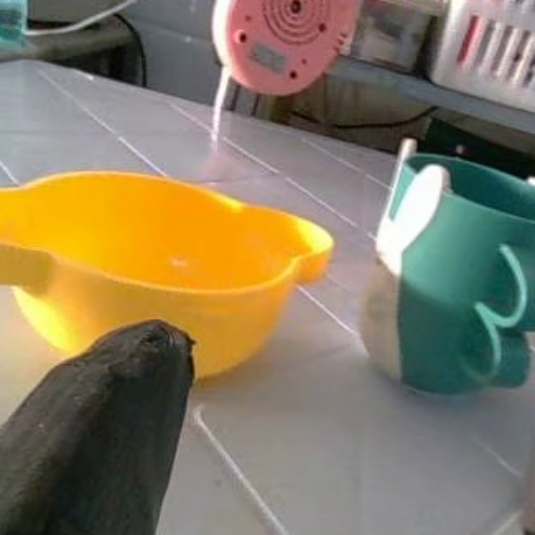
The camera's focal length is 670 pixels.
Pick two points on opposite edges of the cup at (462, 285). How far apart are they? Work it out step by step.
True size ≈ 11.4 cm
Edges: (432, 392), (495, 170)
Size in the image = sqrt((495 - 432)^2 + (392 - 170)^2) = 231 px
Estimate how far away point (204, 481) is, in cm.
22.0
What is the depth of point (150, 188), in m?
0.297
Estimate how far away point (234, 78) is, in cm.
67.0
